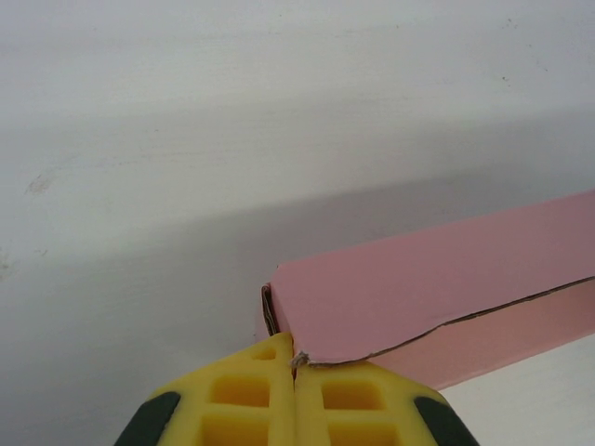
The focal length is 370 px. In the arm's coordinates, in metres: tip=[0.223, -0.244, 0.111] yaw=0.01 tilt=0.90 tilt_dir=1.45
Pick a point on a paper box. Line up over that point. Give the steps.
Paper box: pixel (437, 288)
Going straight down, the gripper lands at: (270, 373)
Error right in the image ≈ 0.037 m
Error up in the image ≈ 0.019 m
Image right, in the arm's axes = (cos(yaw), sin(yaw)) = (cos(0.01), sin(0.01)) = (1.000, 0.010)
Image up, in the arm's axes = (-sin(yaw), cos(yaw)) = (-0.010, 1.000)
Move = error right · image right + error up · image up = 0.037 · (1.000, 0.010) + 0.019 · (-0.010, 1.000) = (0.037, 0.019) m
Target = tip + move = (0.223, -0.244) + (0.037, 0.019) = (0.260, -0.225) m
Distance to move = √(0.037² + 0.019²) = 0.042 m
Lined up to begin with (within 0.02 m)? 0.042 ≥ 0.02, so no
